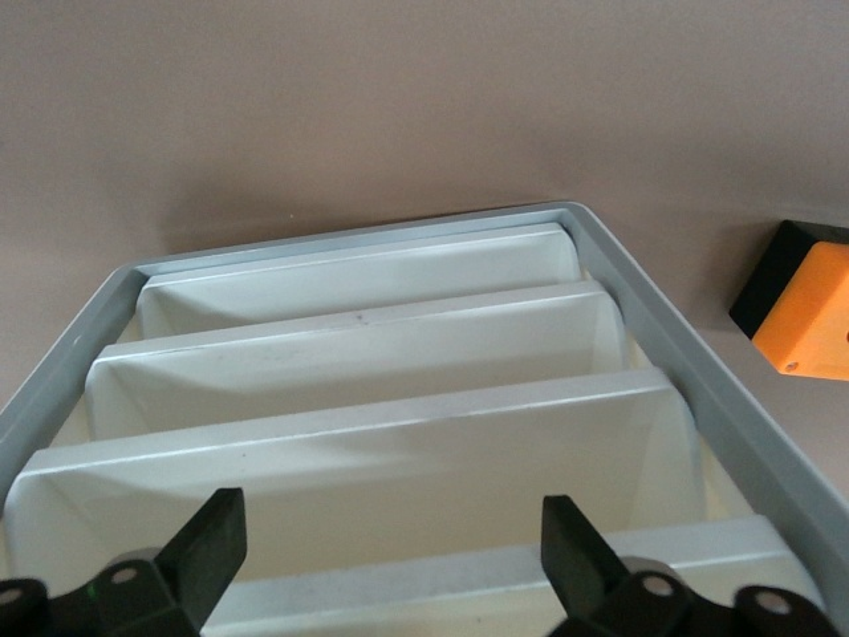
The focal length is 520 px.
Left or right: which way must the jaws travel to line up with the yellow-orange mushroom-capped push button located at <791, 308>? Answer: Easy: right.
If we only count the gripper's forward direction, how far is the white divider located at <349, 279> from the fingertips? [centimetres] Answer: Roughly 15.5 cm ahead of the tips.
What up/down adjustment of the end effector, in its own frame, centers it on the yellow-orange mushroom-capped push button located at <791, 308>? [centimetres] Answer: Shift 5.9 cm up.
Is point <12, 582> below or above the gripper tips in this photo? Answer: In the photo, point <12, 582> is below the gripper tips.
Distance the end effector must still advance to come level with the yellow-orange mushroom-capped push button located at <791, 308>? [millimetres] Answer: About 155 mm along the axis.
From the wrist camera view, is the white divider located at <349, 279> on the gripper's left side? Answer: Yep
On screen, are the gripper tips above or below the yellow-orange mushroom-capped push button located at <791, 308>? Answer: The gripper tips appear below the yellow-orange mushroom-capped push button located at <791, 308> in the 2D image.
